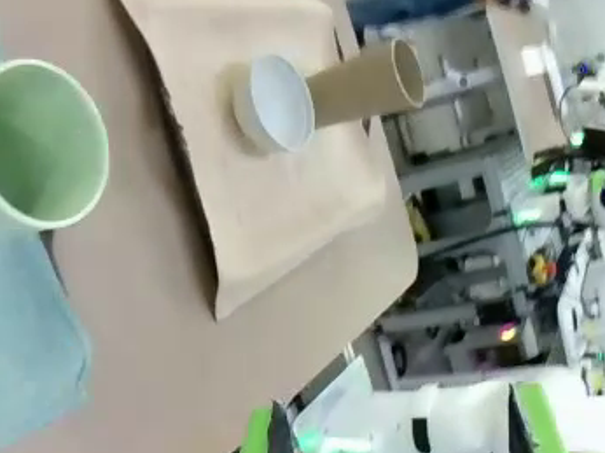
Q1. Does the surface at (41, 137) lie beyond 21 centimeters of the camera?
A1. yes

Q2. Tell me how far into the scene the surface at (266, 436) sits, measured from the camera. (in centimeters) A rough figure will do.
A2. 12

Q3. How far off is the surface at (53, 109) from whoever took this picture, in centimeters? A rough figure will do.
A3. 33

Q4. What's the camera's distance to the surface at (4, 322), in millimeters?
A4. 434

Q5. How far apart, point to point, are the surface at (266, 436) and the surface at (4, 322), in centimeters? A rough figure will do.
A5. 38

